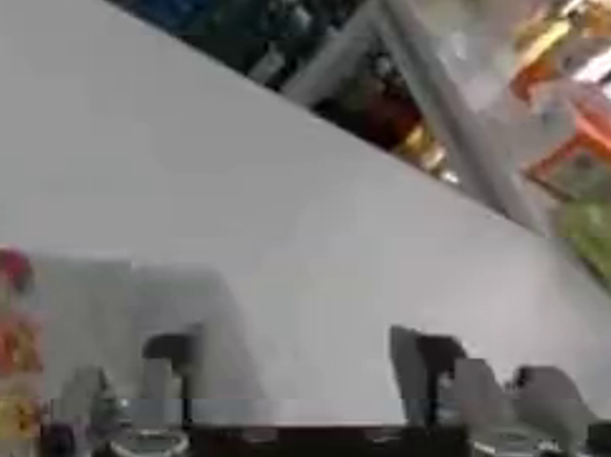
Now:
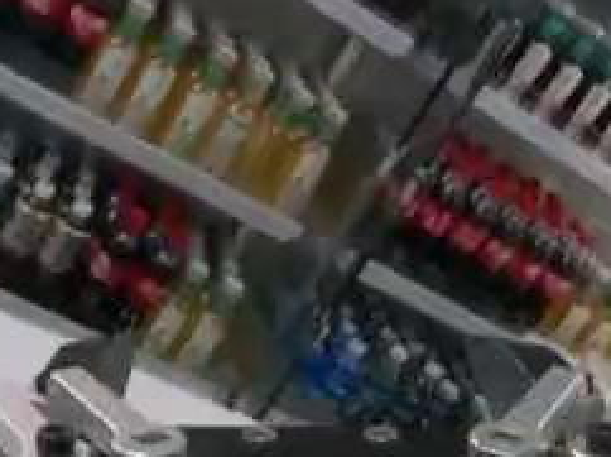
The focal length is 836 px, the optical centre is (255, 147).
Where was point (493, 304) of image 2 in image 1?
out of view
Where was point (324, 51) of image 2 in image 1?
out of view
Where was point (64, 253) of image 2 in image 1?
out of view
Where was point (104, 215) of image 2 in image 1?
out of view
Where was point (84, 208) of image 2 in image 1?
out of view
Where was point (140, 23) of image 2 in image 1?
out of view
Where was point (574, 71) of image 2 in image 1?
out of view
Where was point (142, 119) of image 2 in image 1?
out of view
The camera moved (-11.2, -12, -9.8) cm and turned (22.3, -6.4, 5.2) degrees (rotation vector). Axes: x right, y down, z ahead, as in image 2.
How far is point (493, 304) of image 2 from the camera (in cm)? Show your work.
In image 1: out of view, so can't triangulate
Depth by eye ≈ 156.2 cm
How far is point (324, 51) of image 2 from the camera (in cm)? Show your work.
In image 1: out of view, so can't triangulate
Depth by eye ≈ 170.5 cm
